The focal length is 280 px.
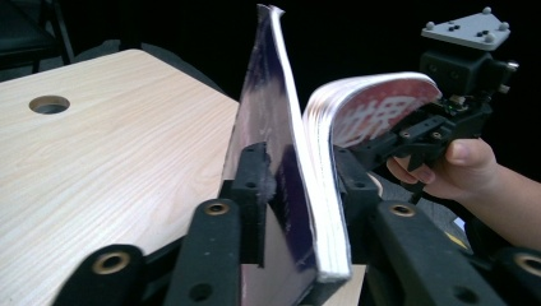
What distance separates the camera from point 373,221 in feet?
0.231

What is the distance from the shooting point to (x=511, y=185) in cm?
27.7

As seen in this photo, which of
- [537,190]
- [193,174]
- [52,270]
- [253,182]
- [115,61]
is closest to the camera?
[253,182]

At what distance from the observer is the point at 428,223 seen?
65 mm

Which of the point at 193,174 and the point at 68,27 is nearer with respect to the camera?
the point at 193,174

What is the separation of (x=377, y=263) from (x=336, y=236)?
0.016m

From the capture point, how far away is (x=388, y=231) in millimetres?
62

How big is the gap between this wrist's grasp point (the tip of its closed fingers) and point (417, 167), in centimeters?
17.9

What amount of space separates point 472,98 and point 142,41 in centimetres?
186.9

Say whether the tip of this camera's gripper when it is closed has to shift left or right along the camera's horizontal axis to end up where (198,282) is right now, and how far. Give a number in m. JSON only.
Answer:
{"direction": "left", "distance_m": 0.022}

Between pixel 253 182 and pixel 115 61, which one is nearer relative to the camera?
pixel 253 182

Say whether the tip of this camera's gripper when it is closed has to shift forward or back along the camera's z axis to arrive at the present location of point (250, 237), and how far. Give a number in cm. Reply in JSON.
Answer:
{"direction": "back", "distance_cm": 3.7}

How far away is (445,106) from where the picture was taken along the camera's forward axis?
235 millimetres

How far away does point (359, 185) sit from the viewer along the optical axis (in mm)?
78

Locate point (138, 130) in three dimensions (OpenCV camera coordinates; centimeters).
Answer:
(-20.7, -3.5, 43.4)

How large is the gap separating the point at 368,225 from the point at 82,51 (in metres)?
1.830

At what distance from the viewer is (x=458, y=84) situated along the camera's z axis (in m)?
0.228

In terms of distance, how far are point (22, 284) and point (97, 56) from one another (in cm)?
162.3

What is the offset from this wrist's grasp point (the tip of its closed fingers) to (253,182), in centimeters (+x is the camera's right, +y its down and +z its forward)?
(-1.4, 0.1, -3.4)

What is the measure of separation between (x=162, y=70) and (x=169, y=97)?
0.100 meters

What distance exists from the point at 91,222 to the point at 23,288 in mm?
78

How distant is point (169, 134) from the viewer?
447mm

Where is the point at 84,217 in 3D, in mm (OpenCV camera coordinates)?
(-210, 73, 311)

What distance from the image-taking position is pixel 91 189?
13.32 inches

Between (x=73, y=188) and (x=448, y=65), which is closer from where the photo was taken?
(x=448, y=65)

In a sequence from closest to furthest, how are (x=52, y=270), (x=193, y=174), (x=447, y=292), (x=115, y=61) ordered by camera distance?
1. (x=447, y=292)
2. (x=52, y=270)
3. (x=193, y=174)
4. (x=115, y=61)

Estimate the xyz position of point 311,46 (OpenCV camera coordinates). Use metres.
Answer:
(0.174, -0.446, 1.155)
